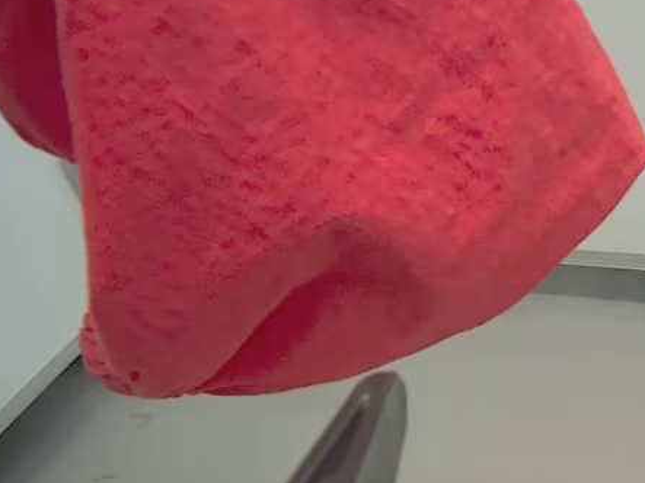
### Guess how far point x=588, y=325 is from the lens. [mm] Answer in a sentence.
The camera is separated from point x=588, y=325 by 740 mm.

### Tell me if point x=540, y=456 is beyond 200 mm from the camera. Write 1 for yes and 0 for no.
1

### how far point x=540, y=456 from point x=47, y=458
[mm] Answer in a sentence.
A straight line from point x=540, y=456 to point x=47, y=458 would be 495 mm long.

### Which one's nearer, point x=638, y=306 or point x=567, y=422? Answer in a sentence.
Of point x=638, y=306 and point x=567, y=422, nearest the camera position is point x=567, y=422.

